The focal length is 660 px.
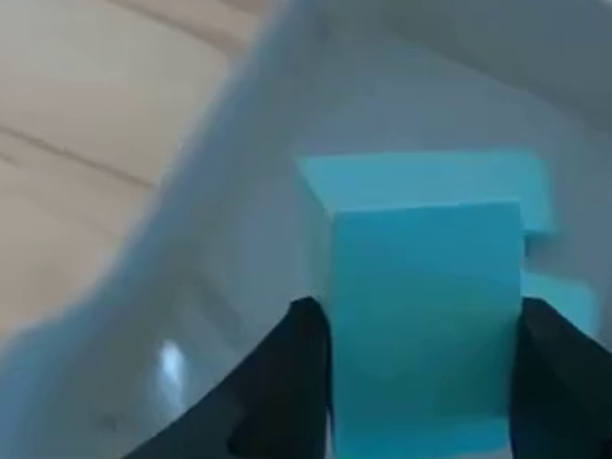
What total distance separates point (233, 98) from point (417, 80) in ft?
0.230

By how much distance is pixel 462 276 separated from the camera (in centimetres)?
9.9

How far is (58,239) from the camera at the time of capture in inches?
8.26

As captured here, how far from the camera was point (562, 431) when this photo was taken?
7.0cm

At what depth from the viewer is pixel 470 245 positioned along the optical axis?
0.099m

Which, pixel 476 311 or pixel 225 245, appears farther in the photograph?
pixel 225 245

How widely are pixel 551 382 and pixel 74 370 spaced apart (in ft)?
0.497

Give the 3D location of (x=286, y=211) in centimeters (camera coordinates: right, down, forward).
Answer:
(-0.6, -0.6, 22.3)

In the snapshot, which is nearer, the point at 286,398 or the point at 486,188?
the point at 286,398

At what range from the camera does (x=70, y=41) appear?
0.242 metres

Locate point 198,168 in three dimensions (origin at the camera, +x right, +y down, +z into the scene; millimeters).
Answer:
(-35, -20, 222)

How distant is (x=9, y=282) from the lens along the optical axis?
202 mm

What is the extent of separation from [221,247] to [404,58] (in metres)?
0.106

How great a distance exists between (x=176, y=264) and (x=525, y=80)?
0.489ft

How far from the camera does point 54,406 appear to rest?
188mm

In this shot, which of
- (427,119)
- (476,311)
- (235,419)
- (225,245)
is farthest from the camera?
(427,119)

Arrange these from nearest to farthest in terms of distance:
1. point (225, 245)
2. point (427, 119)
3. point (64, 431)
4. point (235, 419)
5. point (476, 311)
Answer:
point (235, 419) → point (476, 311) → point (64, 431) → point (225, 245) → point (427, 119)

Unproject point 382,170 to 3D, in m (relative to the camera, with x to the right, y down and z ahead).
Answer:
(0.014, -0.011, 0.121)

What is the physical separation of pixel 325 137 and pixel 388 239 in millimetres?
143

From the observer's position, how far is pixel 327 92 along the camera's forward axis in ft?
0.803

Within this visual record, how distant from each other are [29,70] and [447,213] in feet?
0.618

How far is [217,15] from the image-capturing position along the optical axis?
0.255 metres

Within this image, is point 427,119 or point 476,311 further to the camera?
point 427,119
